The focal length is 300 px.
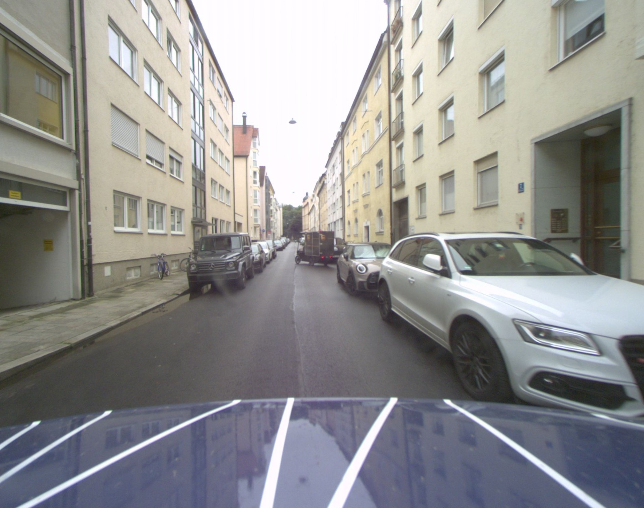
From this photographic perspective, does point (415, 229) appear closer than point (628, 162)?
No

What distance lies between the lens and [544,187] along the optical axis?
7.78 meters

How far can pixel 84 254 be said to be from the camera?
25.0 ft

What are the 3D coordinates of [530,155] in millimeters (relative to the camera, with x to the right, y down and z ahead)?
(5047, -2429, 8008)

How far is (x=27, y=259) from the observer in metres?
7.11

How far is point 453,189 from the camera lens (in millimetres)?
12064

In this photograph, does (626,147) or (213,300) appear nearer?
(626,147)

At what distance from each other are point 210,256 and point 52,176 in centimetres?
492

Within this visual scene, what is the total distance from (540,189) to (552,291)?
18.1 feet

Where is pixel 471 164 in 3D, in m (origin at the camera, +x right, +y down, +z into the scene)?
(4.84, -2.95, 10.53)

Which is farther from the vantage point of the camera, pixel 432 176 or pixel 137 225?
pixel 432 176

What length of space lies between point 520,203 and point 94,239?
38.2 ft

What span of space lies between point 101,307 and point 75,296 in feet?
2.15

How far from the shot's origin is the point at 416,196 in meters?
15.1

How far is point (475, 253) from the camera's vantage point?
405cm

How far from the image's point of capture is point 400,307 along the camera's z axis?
4949 millimetres

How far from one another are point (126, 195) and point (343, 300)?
8058mm

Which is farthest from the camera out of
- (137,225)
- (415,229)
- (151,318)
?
(415,229)

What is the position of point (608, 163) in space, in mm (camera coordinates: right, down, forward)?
(6649, -2126, 7853)

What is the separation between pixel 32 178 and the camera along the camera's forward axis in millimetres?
5900

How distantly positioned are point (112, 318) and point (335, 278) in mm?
8299

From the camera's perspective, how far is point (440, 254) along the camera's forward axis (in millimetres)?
4071

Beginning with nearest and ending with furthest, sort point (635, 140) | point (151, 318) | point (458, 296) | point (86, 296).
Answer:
point (458, 296)
point (635, 140)
point (151, 318)
point (86, 296)
